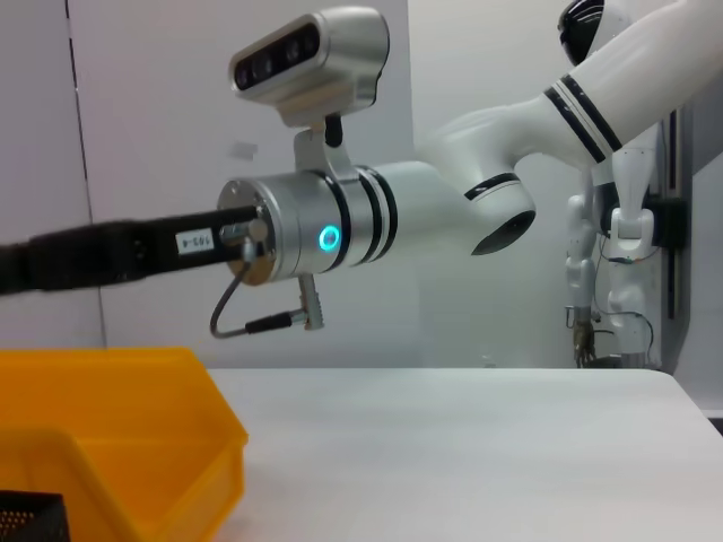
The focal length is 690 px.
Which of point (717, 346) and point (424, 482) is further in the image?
point (717, 346)

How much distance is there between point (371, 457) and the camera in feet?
1.80

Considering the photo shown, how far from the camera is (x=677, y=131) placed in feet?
5.80

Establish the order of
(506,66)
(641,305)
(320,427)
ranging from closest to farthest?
(320,427)
(641,305)
(506,66)

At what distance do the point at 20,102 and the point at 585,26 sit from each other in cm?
152.8

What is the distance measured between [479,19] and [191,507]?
2.12 metres

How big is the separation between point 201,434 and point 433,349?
199.2 cm

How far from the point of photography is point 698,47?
472 millimetres

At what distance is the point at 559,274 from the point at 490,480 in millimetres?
1888

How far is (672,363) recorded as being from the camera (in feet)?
6.18

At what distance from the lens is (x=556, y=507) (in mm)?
456

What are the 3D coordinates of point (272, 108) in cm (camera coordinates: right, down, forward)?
(-9.4, -19.1, 79.7)

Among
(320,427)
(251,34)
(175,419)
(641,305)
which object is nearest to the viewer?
(175,419)

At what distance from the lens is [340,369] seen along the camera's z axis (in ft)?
2.59

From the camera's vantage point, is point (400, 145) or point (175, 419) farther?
point (400, 145)

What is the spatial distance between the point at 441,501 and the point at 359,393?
23.9cm

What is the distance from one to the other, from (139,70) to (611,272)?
128.2 centimetres

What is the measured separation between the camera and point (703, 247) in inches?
71.49

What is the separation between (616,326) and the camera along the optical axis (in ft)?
5.60

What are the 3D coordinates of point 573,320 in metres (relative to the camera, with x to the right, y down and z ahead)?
(0.708, 0.150, 2.233)

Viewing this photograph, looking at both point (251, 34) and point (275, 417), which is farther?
point (251, 34)

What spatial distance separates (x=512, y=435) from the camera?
57.8cm

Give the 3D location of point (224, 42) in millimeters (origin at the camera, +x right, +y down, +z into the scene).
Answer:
(-148, -264, 789)
